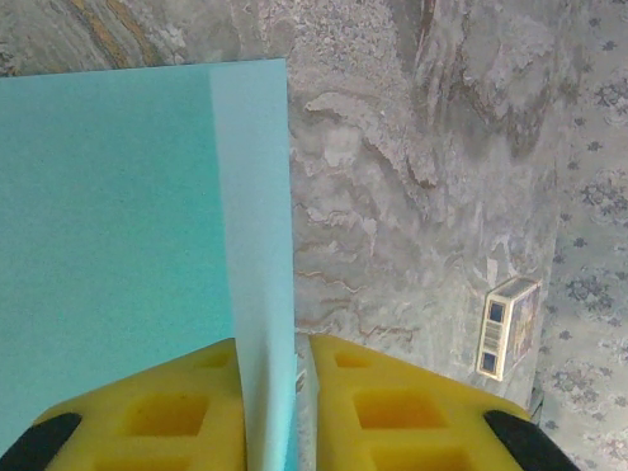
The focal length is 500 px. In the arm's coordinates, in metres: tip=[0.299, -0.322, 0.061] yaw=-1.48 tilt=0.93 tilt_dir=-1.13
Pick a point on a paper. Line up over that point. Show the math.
Paper: pixel (81, 193)
Spot straight below the gripper: (170, 316)
Error right in the image ≈ -0.017 m
Error up in the image ≈ 0.031 m
Image right, in the arm's axes = (cos(yaw), sin(yaw)) = (cos(-1.48), sin(-1.48)) = (0.091, -0.996)
Image up, in the arm's axes = (-sin(yaw), cos(yaw)) = (0.996, 0.091)
Move = error right × image right + error up × image up = -0.017 × (0.091, -0.996) + 0.031 × (0.996, 0.091) = (0.029, 0.020) m
Target = tip + move = (0.299, -0.322) + (0.029, 0.020) = (0.328, -0.302) m
Length of the move = √(0.029² + 0.020²) = 0.035 m
Lined up to begin with (within 0.02 m)? 0.035 ≥ 0.02, so no
